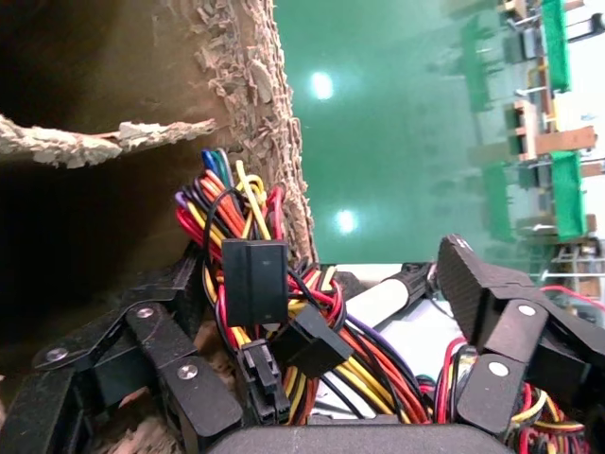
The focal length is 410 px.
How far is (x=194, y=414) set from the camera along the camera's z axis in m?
0.076

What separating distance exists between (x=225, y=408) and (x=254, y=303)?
0.126 ft

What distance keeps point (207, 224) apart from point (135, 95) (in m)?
0.077

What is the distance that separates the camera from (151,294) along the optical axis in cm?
11.5

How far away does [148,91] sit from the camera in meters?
0.168

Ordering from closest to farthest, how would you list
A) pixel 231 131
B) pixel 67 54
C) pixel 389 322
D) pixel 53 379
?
pixel 53 379
pixel 231 131
pixel 67 54
pixel 389 322

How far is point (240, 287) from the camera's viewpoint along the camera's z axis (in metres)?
0.113

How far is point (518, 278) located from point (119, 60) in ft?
0.563

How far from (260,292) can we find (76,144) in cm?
6.9

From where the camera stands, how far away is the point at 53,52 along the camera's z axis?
191 millimetres

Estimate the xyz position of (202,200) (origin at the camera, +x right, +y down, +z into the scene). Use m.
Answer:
(-0.034, -0.009, 0.140)

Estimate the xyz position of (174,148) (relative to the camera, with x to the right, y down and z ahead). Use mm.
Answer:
(-51, -32, 165)

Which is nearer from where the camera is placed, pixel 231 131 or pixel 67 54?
pixel 231 131

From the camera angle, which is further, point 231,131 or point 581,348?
point 231,131

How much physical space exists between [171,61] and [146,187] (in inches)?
2.14

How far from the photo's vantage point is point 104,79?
0.180 m

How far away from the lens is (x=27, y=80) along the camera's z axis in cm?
20.5

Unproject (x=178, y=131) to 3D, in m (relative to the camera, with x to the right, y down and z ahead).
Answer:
(-0.043, -0.033, 0.142)

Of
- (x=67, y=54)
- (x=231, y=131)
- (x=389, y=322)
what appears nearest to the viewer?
(x=231, y=131)

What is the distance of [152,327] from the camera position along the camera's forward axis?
3.89 inches

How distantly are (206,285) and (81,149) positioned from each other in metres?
0.055

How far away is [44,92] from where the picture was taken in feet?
0.663

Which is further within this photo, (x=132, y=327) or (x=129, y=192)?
(x=129, y=192)
